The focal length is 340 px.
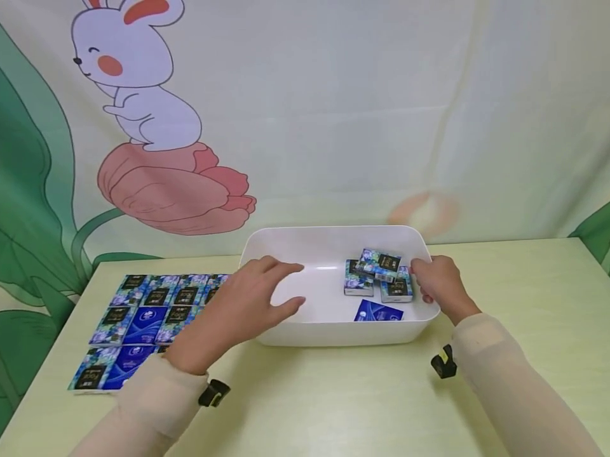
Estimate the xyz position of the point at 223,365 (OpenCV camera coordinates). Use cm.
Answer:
(-12.8, 24.3, 55.7)

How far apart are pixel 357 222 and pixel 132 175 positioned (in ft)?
1.239

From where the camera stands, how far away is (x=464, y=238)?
671mm

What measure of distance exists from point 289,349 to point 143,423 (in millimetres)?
271

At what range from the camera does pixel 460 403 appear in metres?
0.474

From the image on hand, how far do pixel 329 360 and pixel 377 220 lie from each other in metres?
0.281

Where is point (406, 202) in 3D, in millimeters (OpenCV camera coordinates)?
(183, -52, 600)

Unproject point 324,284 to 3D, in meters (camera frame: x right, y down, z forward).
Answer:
(0.036, 0.115, 0.623)

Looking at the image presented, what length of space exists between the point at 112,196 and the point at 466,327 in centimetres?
56.7

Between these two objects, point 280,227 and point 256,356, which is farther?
point 280,227

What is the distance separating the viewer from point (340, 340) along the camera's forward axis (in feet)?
1.791

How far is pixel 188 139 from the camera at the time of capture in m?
0.481

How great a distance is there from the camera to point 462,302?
1.396 ft

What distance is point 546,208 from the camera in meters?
0.605

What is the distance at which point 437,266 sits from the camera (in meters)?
0.482

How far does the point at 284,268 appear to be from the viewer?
444 millimetres

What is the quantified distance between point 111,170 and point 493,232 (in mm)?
689

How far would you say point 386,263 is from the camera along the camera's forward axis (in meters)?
0.593

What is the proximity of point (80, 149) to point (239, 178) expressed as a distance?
0.213 m
